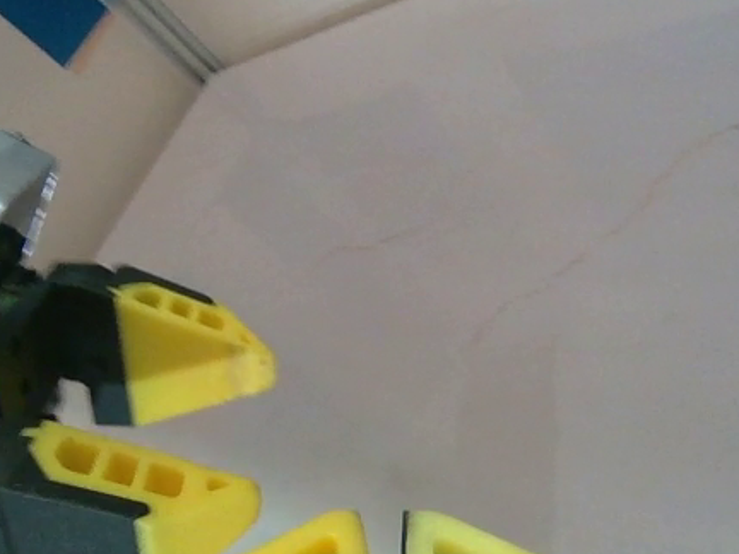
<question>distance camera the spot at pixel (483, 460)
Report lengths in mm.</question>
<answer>That's 298 millimetres.</answer>
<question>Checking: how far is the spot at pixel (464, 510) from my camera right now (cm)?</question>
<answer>28.9 centimetres or so.</answer>
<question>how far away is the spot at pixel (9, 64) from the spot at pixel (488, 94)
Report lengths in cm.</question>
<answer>~56.3 centimetres</answer>
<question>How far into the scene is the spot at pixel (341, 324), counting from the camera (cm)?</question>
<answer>Depth: 41.7 centimetres.</answer>
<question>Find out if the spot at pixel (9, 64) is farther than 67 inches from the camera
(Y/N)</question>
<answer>N</answer>
